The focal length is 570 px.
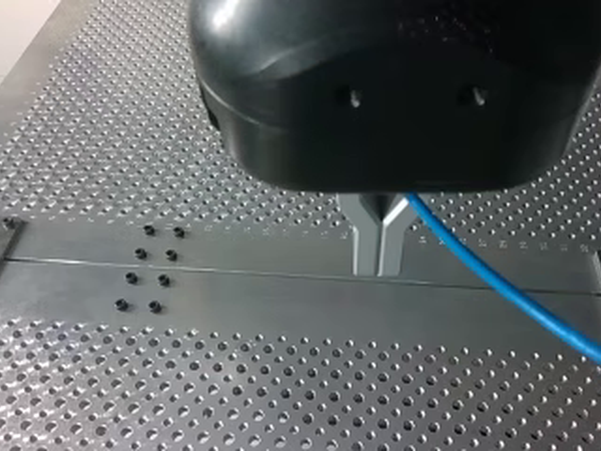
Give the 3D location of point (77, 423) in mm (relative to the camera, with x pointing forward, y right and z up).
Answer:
(457, -175, -156)

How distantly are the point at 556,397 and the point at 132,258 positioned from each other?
1.325 feet

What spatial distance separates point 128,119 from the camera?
2.325ft

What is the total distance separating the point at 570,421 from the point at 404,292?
0.17 meters

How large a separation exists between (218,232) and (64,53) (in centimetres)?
40.4

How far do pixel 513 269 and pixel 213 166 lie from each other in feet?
1.12

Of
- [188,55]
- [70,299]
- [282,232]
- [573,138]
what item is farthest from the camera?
[188,55]

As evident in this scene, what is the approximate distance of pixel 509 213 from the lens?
1.932 ft

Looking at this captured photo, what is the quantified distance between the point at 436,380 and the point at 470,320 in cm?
7.0

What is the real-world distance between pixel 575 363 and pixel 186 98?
536 millimetres

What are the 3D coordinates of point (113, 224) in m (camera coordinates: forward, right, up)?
(0.595, -0.190, 0.001)

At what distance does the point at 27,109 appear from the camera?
0.73m

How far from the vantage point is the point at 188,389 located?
1.548 ft

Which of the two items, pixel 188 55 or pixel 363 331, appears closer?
pixel 363 331

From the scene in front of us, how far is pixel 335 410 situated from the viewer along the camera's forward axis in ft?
1.49

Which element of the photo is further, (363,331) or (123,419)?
(363,331)

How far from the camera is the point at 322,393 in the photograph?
465 millimetres

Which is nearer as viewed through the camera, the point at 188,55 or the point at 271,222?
the point at 271,222

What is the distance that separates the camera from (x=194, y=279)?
21.52 inches

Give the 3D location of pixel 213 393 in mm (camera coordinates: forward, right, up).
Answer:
(468, -71, -138)

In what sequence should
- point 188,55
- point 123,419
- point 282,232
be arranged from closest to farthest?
point 123,419, point 282,232, point 188,55

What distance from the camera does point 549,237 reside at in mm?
565

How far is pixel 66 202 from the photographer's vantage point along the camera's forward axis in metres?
0.62
